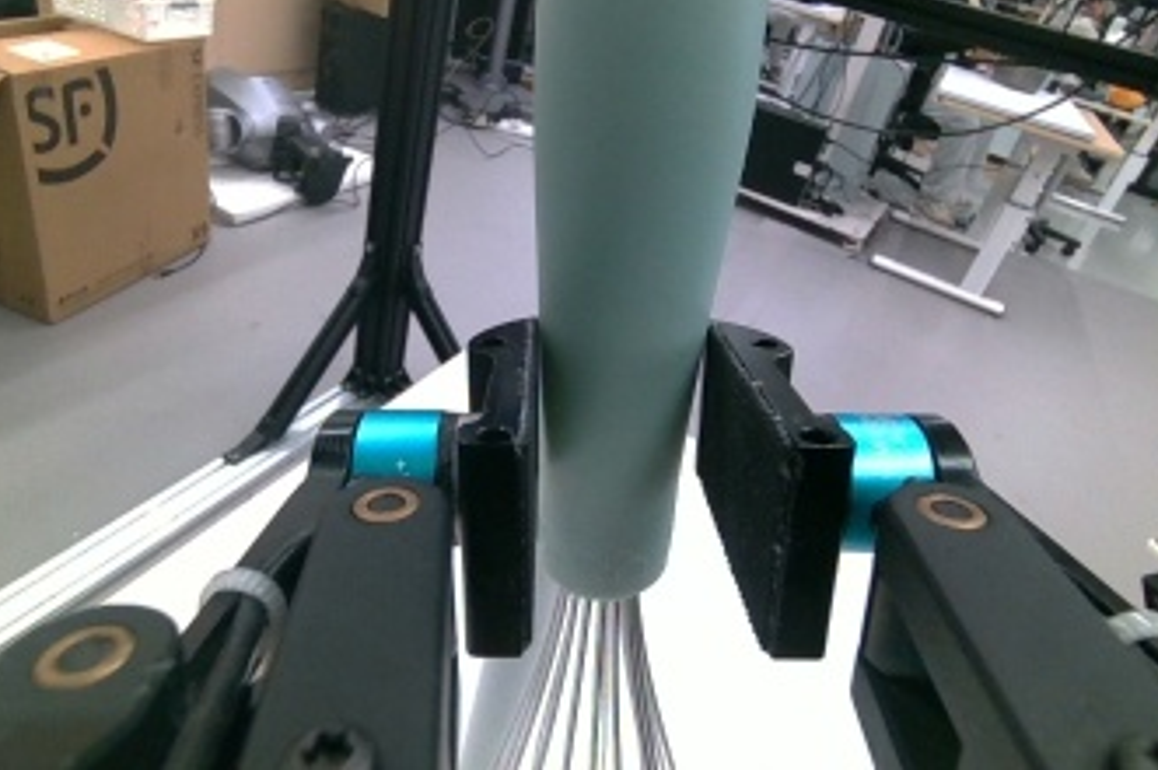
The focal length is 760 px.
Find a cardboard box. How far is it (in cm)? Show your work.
Location: (50, 110)
Edge pixels: (14, 21), (38, 317)
Apparent size = √((38 - 14)² + (317 - 21)²) = 297 px
True size ≈ 59.6 cm
Depth = focal length · true size / apparent size = 760 · 59.6 / 297 = 152.5 cm
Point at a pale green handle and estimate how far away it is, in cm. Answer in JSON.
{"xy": [648, 29], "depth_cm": 7.9}
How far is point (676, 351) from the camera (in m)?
0.098
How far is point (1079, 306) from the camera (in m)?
3.100
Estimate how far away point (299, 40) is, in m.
3.032
